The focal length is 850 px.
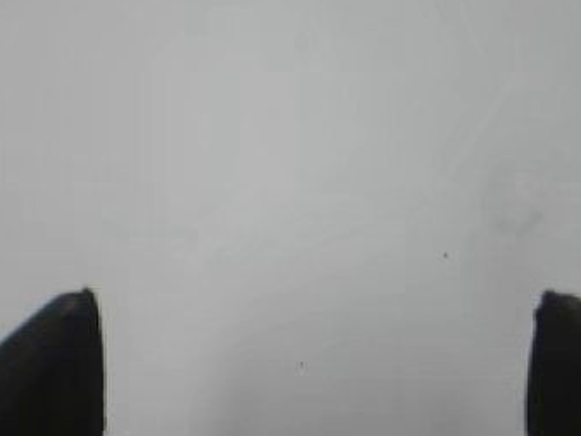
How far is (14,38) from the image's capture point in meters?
0.31

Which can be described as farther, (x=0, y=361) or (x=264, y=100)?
(x=264, y=100)

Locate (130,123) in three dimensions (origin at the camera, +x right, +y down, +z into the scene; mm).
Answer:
(-58, -34, 305)

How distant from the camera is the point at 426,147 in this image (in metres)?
0.30

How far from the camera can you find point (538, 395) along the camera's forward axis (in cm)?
11.7

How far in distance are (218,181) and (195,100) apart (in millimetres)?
31

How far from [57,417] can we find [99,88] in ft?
0.71

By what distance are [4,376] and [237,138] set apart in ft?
0.71

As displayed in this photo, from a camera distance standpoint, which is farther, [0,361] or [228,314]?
[228,314]

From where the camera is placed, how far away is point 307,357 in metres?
0.29

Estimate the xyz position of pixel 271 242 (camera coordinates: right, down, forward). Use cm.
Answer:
(-0.7, 0.8, 30.0)

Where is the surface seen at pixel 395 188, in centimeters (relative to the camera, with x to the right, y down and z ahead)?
(3.8, -1.0, 30.3)

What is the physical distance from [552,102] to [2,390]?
24.9 centimetres

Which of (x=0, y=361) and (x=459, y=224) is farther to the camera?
(x=459, y=224)

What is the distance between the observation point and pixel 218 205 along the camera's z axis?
0.30 meters

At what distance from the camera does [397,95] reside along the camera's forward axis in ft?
1.01

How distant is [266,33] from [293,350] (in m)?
0.11

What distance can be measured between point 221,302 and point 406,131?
3.51 inches

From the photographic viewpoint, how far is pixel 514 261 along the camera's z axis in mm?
298

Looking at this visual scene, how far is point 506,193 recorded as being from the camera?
302 millimetres

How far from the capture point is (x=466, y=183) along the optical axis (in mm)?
302
